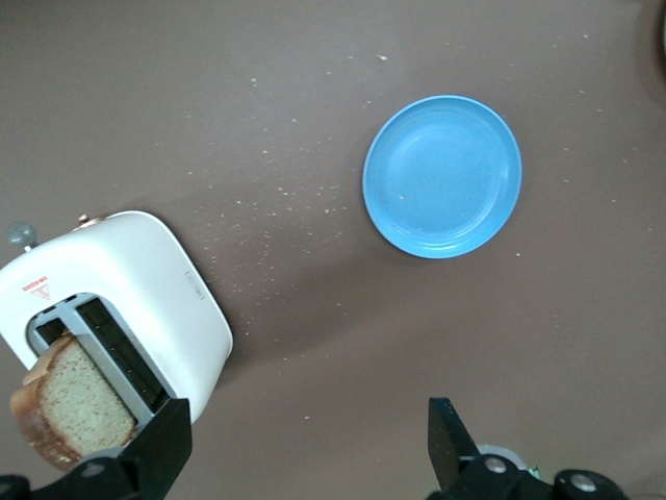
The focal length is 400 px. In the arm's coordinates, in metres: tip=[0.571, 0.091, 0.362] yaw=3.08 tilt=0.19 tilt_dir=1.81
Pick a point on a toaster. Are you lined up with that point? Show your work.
Toaster: pixel (117, 281)
Where the gripper would land: (311, 225)
Error right in the image ≈ -0.174 m
Error up in the image ≈ -0.013 m
Image right, in the arm's axes = (cos(yaw), sin(yaw)) = (cos(3.08), sin(3.08)) = (-0.998, 0.062)
Image up, in the arm's axes = (-sin(yaw), cos(yaw)) = (-0.062, -0.998)
Move = error right × image right + error up × image up = -0.174 × (-0.998, 0.062) + (-0.013) × (-0.062, -0.998) = (0.174, 0.002) m
New position = tip + move = (0.571, 0.091) + (0.174, 0.002) = (0.745, 0.093) m
Length of the move = √(0.174² + 0.002²) = 0.174 m
Lined up (within 0.02 m)? 0.174 ≥ 0.02, so no
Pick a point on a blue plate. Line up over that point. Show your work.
Blue plate: pixel (442, 172)
Where the gripper would land: (311, 225)
Error right in the image ≈ 0.168 m
Error up in the image ≈ 0.064 m
Image right, in the arm's axes = (cos(yaw), sin(yaw)) = (cos(3.08), sin(3.08)) = (-0.998, 0.062)
Image up, in the arm's axes = (-sin(yaw), cos(yaw)) = (-0.062, -0.998)
Move = error right × image right + error up × image up = 0.168 × (-0.998, 0.062) + 0.064 × (-0.062, -0.998) = (-0.172, -0.053) m
New position = tip + move = (0.571, 0.091) + (-0.172, -0.053) = (0.399, 0.038) m
Length of the move = √((-0.172)² + (-0.053)²) = 0.180 m
Lined up before moving (within 0.02 m)? 0.180 ≥ 0.02, so no
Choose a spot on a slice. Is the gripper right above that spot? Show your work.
Slice: pixel (70, 416)
Where the gripper would land: (311, 225)
Error right in the image ≈ -0.201 m
Error up in the image ≈ -0.109 m
Image right, in the arm's axes = (cos(yaw), sin(yaw)) = (cos(3.08), sin(3.08)) = (-0.998, 0.062)
Image up, in the arm's axes = (-sin(yaw), cos(yaw)) = (-0.062, -0.998)
Move = error right × image right + error up × image up = -0.201 × (-0.998, 0.062) + (-0.109) × (-0.062, -0.998) = (0.207, 0.096) m
New position = tip + move = (0.571, 0.091) + (0.207, 0.096) = (0.778, 0.187) m
Length of the move = √(0.207² + 0.096²) = 0.228 m
Lined up (within 0.02 m)? 0.228 ≥ 0.02, so no
